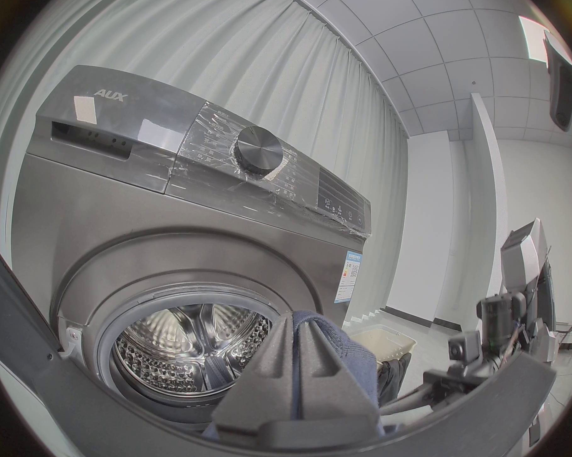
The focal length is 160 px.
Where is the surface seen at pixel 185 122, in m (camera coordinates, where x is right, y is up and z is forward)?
(-0.105, 0.110, 0.136)

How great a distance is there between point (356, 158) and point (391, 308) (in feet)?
6.79

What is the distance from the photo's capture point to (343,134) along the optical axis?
3.691 feet

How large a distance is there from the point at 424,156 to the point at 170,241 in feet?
10.18

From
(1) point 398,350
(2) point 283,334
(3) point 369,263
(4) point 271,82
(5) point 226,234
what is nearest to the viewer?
(2) point 283,334

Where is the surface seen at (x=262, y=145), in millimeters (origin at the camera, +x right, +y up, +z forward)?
(-28, 96, 175)

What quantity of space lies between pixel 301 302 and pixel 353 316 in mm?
1606

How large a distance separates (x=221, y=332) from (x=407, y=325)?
229.0 centimetres

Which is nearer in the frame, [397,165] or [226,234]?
[226,234]

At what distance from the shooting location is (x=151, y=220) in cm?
13.3

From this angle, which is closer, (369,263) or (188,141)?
(188,141)

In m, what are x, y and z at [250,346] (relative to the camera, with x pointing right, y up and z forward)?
(-0.124, -0.404, 0.478)

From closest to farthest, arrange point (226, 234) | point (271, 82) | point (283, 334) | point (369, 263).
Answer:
point (283, 334) < point (226, 234) < point (271, 82) < point (369, 263)

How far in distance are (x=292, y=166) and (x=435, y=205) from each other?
2.54 m

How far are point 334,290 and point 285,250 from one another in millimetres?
150

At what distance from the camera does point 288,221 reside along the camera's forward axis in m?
0.22

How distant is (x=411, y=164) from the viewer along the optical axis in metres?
2.07

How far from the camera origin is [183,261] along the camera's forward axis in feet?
0.53

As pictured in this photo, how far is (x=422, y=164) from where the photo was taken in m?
1.93

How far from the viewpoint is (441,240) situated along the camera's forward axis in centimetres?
159.1

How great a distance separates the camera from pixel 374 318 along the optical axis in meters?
1.74

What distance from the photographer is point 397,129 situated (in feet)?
6.15

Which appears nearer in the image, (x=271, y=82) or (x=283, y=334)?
(x=283, y=334)
